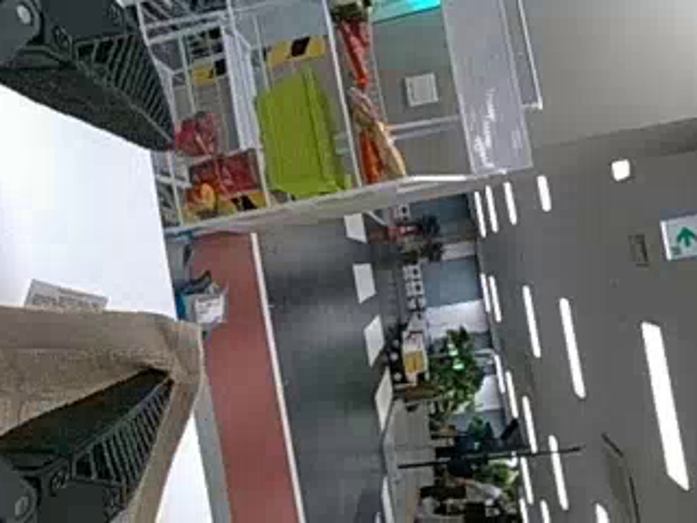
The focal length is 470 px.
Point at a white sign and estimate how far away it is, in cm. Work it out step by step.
Pixel: (687, 232)
Endpoints: (685, 216), (692, 259)
Size in pixels = √((692 − 685)² + (259 − 216)²) = 44 px
Actual size ≈ 24.7 cm
Distance = focal length × actual size ÷ size in pixels = 470 × 24.7 ÷ 44 = 263.8 cm
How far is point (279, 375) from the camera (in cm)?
307.0
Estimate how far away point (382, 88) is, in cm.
201.5
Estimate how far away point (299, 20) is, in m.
1.87
